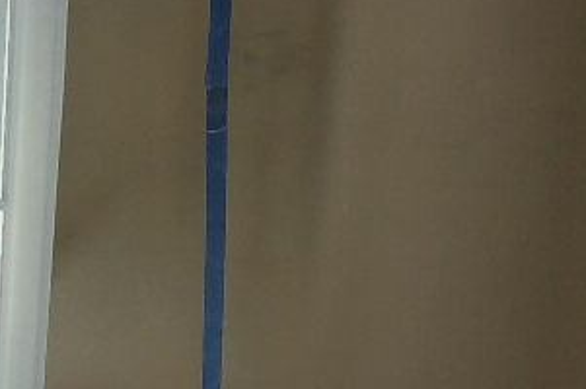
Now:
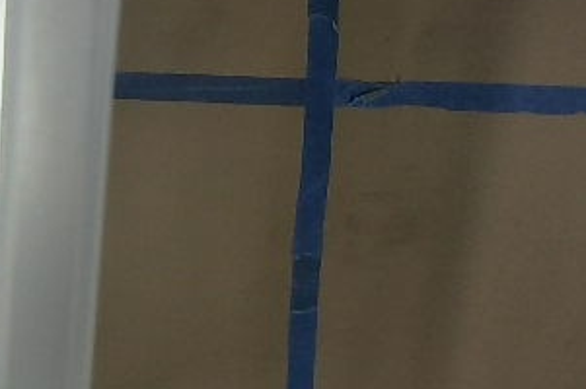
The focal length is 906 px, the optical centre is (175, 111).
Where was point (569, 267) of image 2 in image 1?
[408, 85]
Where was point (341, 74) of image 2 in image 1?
out of view
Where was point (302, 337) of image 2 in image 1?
[216, 152]
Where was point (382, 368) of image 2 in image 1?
[277, 174]
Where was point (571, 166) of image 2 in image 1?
[403, 6]
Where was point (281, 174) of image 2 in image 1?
[195, 21]
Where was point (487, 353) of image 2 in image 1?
[353, 157]
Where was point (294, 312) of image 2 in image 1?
[209, 131]
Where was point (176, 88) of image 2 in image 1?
out of view
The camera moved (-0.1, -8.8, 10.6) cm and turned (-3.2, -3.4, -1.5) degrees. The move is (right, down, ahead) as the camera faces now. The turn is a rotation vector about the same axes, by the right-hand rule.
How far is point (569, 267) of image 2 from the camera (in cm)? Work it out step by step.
In image 1: (408, 85)
Lens distortion: small
Corrected for the turn = (408, 85) rotated by (3.2, 3.4, 1.5) degrees = (468, 40)
Parallax in y = 40 − 267 = -227 px
Pixels from centre = 40 − 111 = -71 px
Depth = (focal length × move down − pixels from centre × move ahead) ÷ parallax = (906 × (-8.8) − (-71) × 10.6) ÷ (-227) = (-7972.8 − (-752.6)) ÷ (-227) = -7220.2 ÷ (-227) = 31.8 cm
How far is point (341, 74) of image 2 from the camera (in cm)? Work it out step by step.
In image 1: out of view, so can't triangulate
Estimated depth ≈ 30.5 cm
